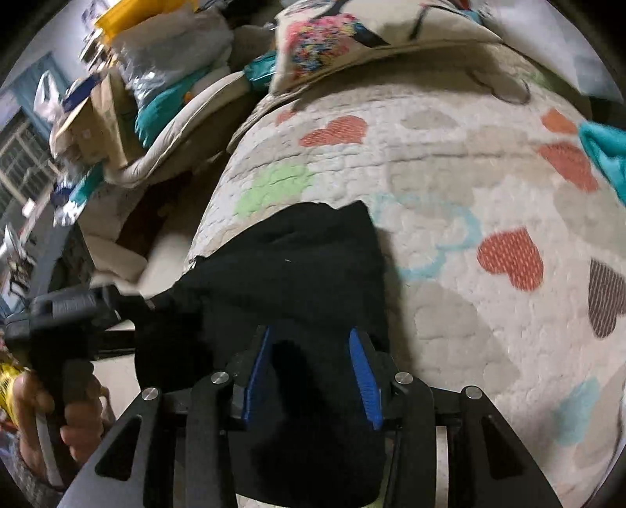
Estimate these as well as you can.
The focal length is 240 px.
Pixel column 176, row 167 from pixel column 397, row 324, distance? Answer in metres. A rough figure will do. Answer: Just about 0.61 metres.
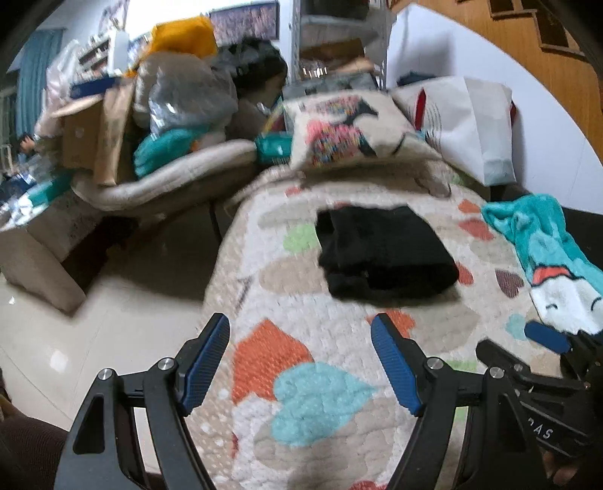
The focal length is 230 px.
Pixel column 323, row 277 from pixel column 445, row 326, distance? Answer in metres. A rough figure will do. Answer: Just about 0.18 metres.
